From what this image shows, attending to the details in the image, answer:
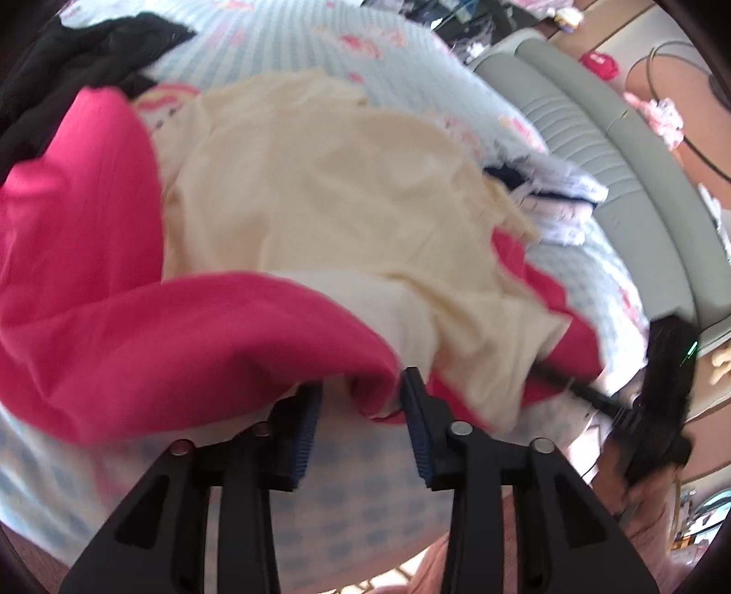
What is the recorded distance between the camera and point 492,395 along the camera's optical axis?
0.611 ft

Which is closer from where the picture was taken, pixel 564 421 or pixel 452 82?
pixel 564 421

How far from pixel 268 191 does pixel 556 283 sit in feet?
1.179

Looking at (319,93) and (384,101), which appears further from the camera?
(384,101)

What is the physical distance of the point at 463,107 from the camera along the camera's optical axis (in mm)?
549

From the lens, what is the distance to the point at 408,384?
0.106 m

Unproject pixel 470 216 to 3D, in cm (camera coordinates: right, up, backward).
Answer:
(10.7, 8.6, -24.7)

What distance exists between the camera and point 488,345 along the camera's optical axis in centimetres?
18.8

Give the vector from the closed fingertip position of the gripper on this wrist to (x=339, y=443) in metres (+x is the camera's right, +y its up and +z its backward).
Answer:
(-0.011, -0.047, -0.022)

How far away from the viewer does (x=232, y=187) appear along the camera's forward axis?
14.8 cm

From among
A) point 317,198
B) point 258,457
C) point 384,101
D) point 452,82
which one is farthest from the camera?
point 452,82

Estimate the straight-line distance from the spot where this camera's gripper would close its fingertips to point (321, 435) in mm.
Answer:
48

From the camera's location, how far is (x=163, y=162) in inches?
6.02

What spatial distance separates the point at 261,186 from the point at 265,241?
0.132 ft

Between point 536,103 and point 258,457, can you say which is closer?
point 258,457

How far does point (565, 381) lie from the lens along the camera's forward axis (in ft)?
0.620

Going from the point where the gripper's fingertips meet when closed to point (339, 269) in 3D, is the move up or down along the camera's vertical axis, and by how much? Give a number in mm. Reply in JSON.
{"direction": "up", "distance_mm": 60}

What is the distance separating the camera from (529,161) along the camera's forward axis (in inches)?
14.13

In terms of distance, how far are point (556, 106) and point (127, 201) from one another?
1.192 metres

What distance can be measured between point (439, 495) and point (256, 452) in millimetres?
183

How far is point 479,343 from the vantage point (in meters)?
0.186

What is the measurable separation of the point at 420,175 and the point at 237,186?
0.591ft

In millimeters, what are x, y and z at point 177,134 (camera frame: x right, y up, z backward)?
(-154, 145, -168)

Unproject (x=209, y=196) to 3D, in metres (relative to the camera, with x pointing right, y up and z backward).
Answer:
(-0.087, 0.063, -0.137)

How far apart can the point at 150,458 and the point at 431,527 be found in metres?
0.214

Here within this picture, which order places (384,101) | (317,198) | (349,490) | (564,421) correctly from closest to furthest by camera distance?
(349,490), (317,198), (564,421), (384,101)

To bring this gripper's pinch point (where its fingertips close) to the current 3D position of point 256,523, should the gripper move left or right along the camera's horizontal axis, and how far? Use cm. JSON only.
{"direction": "left", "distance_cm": 2.3}
